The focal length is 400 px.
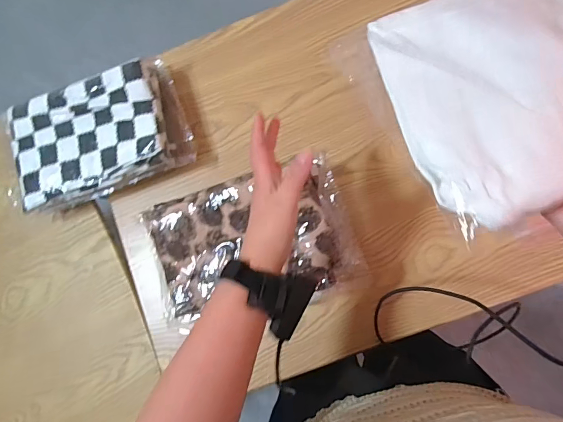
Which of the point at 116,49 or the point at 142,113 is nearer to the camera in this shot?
the point at 142,113

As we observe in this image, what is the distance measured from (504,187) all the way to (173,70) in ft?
1.96

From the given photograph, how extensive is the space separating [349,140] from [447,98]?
0.32m

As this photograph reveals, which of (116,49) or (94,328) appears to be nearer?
(94,328)

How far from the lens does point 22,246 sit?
72.4 cm

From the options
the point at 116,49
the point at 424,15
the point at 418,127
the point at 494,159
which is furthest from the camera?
the point at 116,49

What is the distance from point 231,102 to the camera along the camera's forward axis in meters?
0.68

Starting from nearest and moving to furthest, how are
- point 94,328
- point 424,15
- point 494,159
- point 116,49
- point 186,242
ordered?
1. point 494,159
2. point 424,15
3. point 186,242
4. point 94,328
5. point 116,49

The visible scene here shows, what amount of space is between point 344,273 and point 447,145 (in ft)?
0.99

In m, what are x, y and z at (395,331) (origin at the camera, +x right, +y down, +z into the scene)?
(0.176, 0.185, 0.603)

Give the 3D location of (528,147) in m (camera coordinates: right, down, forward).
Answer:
(0.191, -0.049, 0.298)

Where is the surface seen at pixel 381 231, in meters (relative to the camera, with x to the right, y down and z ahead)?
(0.160, 0.033, 0.624)

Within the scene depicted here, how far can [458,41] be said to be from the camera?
346mm

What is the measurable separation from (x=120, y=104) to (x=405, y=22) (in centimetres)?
44.1

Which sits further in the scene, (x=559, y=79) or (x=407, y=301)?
(x=407, y=301)

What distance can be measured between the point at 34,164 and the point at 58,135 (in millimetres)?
62

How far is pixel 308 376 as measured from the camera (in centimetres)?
60.8

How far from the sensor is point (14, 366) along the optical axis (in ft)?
2.29

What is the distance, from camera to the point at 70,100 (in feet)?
2.09

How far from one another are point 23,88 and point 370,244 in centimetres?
182.3

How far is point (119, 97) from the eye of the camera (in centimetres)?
62.8

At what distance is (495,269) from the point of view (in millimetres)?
591

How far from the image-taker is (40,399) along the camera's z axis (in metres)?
0.68
